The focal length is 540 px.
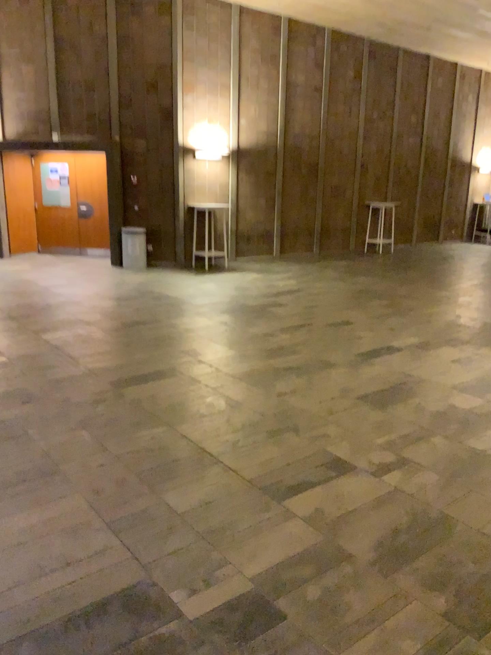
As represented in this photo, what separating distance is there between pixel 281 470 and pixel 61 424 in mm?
1508

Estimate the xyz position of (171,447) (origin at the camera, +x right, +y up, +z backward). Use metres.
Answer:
(-0.44, -0.77, -3.29)

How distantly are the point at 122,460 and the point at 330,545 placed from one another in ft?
4.27

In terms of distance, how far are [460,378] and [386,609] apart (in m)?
2.85

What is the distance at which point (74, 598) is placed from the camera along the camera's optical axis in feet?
6.77

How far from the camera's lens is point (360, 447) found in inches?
131

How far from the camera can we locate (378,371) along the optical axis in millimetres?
4680

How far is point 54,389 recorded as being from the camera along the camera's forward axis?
4180 millimetres

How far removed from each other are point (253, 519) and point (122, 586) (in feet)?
2.28

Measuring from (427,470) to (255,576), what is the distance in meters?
1.32

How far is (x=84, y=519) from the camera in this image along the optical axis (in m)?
2.56

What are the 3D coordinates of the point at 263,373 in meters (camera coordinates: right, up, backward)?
(0.16, -0.45, -4.59)

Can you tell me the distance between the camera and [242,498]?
2770 millimetres

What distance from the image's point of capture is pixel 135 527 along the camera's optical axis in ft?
8.24

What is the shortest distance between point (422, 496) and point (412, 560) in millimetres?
540

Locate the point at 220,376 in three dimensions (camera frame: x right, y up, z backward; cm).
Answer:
(-20, -46, -452)

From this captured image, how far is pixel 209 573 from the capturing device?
2.22 m

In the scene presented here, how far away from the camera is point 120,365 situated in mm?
4719
